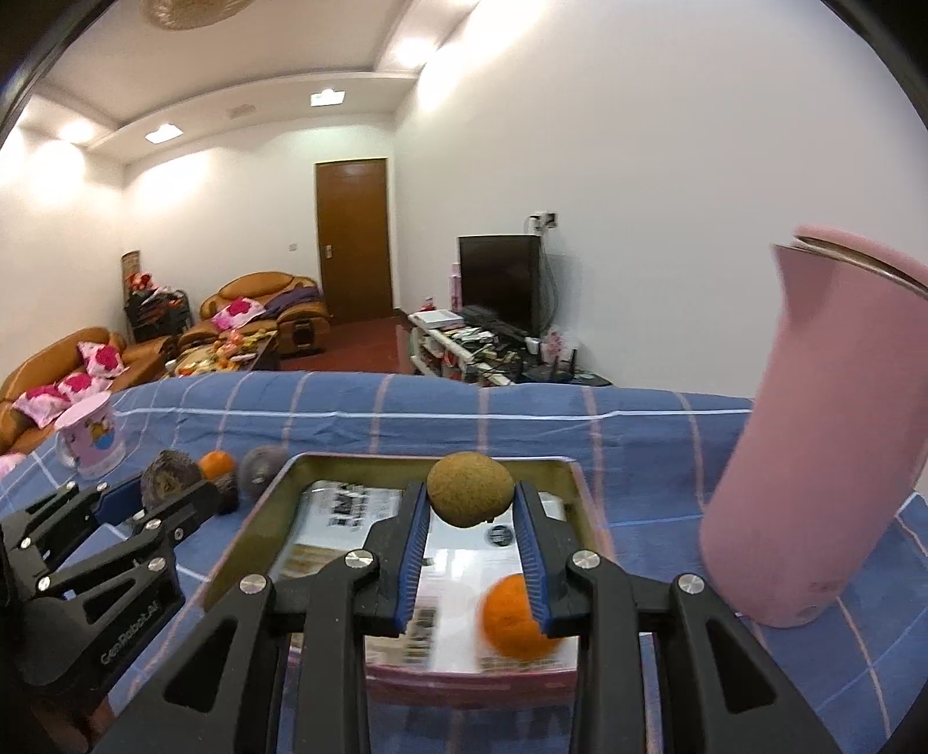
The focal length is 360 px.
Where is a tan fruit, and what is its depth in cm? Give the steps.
Position in the image: (470, 489)
Edges: (429, 500), (511, 475)
Span in the image = sqrt((511 - 429)^2 + (500 - 475)^2) = 86 px
Actual span: about 2.8 cm
Distance from the camera = focal length * actual span / span in the image = 360 * 2.8 / 86 = 11.7 cm
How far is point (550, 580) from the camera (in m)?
0.072
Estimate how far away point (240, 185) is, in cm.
297.7
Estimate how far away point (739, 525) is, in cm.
15.8
